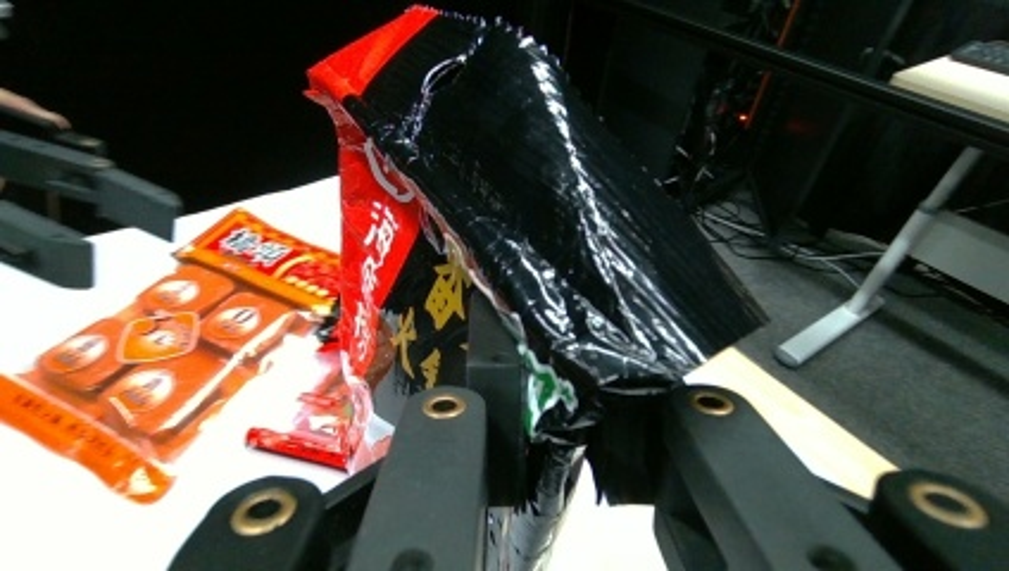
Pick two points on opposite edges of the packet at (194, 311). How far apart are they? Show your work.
Real span ≈ 26.3 cm
Edges: (65, 453), (272, 226)
Span in the image = √((272 - 65)² + (453 - 226)²) = 307 px
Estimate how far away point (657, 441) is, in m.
0.074
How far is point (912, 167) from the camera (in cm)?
163.3
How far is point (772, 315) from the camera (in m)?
1.565
